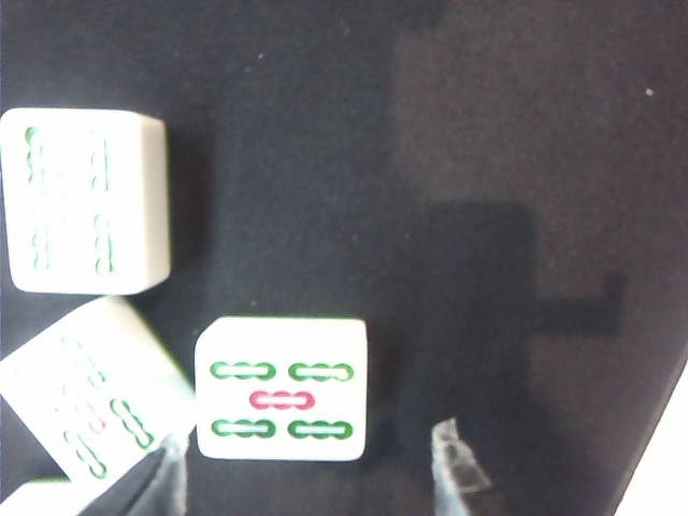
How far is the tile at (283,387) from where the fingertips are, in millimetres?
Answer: 40 mm
